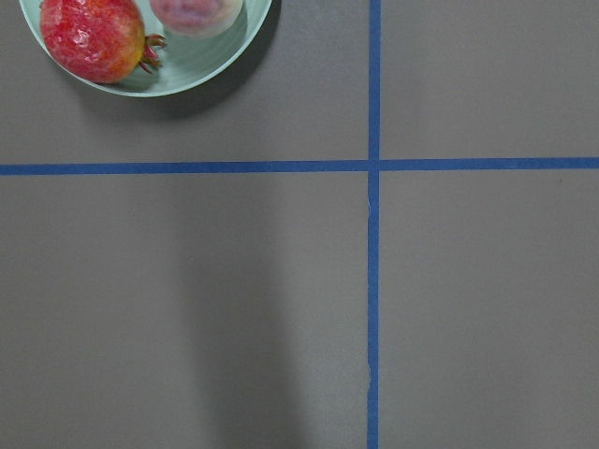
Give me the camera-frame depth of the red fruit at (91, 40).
33.3 cm

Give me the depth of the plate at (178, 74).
38.3 cm

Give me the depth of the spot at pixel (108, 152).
40.3 cm

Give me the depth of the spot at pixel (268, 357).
40.6 cm

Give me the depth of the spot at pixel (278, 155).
39.6 cm

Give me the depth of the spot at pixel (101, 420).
41.6 cm

